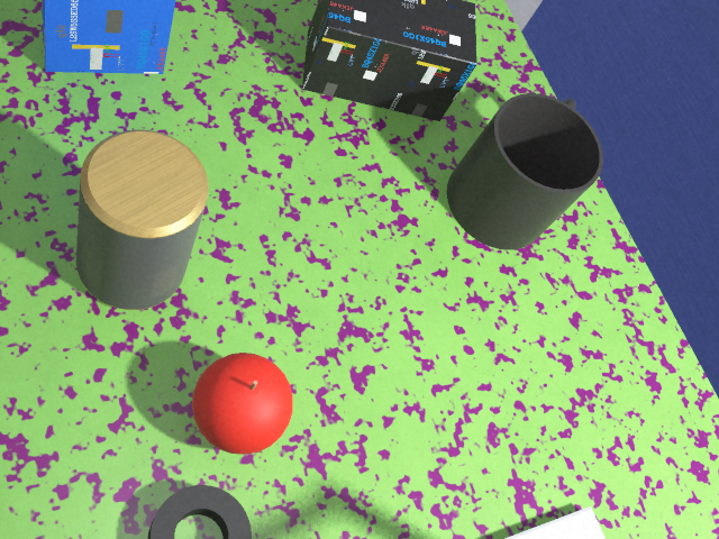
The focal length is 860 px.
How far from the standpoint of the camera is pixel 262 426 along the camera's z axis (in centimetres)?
50.9

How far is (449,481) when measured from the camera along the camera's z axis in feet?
1.923

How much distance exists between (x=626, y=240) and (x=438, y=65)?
0.220 meters

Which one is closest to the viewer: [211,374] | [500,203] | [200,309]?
[211,374]

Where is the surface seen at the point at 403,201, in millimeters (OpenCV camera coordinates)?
(35, -54, 681)

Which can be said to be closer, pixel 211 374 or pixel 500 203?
pixel 211 374

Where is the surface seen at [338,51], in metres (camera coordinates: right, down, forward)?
(-0.016, -0.168, 0.658)

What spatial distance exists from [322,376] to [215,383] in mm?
101

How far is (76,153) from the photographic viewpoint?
61.0 centimetres

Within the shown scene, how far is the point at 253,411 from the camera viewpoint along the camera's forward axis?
19.91 inches

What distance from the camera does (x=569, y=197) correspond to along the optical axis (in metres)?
0.625

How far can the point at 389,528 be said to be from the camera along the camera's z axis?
558mm

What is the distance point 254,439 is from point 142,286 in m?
0.120

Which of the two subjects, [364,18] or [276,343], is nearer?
[276,343]

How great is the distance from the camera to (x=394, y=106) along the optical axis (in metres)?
0.713

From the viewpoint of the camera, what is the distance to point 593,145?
2.144 feet

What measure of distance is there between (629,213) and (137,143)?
65.7cm
